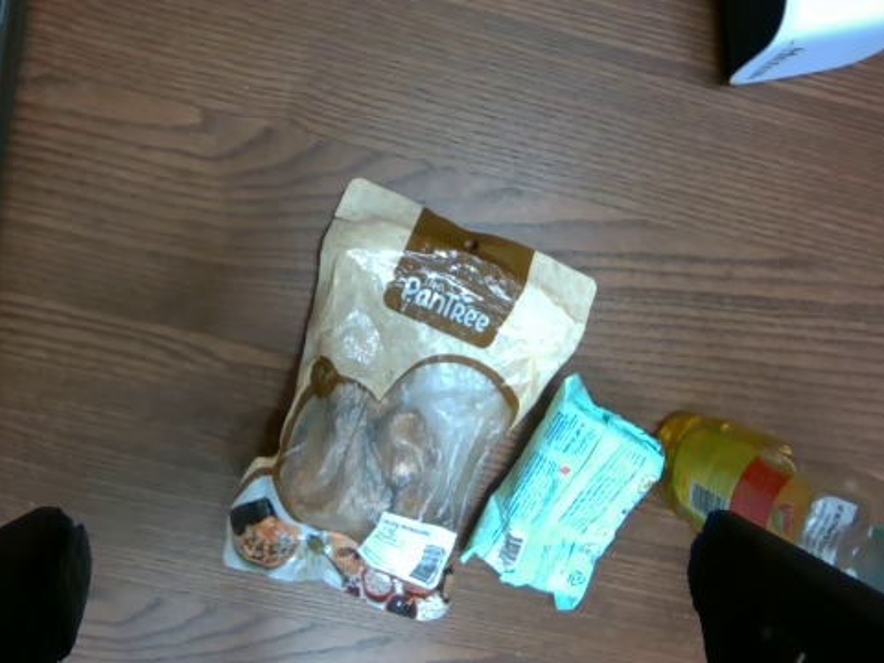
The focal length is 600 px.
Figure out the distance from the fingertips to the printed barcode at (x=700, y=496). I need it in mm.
288 millimetres
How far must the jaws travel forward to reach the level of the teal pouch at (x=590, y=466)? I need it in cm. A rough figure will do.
20 centimetres
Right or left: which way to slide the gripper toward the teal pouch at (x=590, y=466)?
Right
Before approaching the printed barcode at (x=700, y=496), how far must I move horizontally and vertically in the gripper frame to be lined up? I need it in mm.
177 millimetres to the right, 145 millimetres down
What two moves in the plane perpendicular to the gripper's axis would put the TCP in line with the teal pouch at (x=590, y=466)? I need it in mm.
126 millimetres to the right, 144 millimetres down
